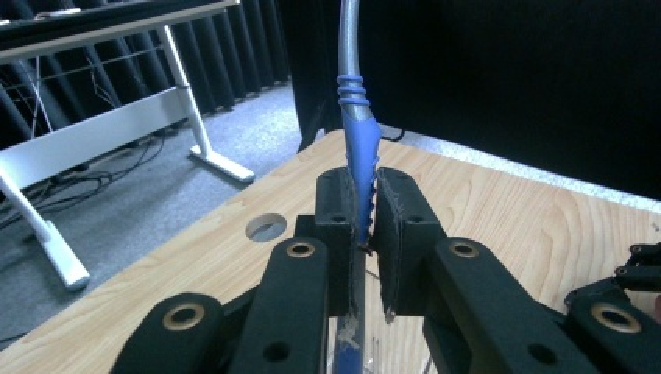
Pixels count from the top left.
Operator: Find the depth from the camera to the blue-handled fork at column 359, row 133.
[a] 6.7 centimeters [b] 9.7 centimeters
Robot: [b]
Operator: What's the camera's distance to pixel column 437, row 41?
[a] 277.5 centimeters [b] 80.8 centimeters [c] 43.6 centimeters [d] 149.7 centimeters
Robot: [b]
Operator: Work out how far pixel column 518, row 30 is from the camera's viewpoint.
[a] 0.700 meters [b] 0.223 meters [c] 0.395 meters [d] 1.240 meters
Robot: [a]
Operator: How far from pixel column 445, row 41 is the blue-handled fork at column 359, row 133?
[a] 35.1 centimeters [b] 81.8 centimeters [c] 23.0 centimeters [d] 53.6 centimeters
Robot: [b]
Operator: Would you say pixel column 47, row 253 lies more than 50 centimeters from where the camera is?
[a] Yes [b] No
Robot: [a]
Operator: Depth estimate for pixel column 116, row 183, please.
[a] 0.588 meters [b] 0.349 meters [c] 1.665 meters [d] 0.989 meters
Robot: [c]
